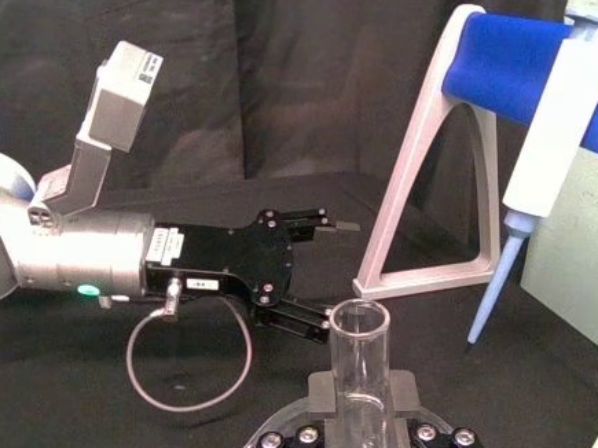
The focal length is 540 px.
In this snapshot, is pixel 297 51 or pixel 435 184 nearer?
pixel 297 51

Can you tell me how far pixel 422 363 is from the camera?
0.459 m

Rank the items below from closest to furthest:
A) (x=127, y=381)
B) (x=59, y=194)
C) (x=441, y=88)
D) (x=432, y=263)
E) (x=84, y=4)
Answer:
(x=59, y=194), (x=127, y=381), (x=441, y=88), (x=432, y=263), (x=84, y=4)

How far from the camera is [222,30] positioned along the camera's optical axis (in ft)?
2.362

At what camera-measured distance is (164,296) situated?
0.373 meters

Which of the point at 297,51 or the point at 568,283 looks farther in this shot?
the point at 568,283

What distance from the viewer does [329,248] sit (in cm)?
63.0

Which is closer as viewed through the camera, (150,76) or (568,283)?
(150,76)

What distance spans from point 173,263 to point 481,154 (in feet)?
1.019

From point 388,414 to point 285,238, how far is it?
253 mm

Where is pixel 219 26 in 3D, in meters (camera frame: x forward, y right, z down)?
(0.717, -0.105, -0.262)

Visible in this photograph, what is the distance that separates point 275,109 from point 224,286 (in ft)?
1.606

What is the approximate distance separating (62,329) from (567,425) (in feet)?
1.375

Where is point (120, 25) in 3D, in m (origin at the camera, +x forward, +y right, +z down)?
(0.685, -0.225, -0.251)

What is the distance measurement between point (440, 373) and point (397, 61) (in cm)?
51.7

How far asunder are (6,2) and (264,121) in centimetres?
35.6

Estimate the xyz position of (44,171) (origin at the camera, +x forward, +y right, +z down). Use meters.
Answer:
(0.746, -0.345, -0.072)

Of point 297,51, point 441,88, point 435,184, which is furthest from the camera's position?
point 435,184

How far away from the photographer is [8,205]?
34.5 centimetres

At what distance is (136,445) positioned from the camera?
368mm

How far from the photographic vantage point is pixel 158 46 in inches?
27.87

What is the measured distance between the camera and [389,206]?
1.660ft

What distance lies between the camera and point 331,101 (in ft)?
2.697
